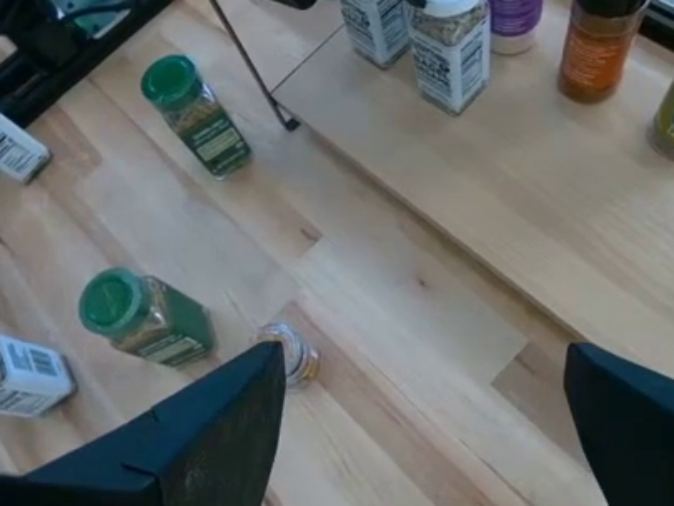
What gripper opening do I need for the green-labelled jar at (152, 320) (millimeters)? Tell me briefly. -> I'd say 53mm.
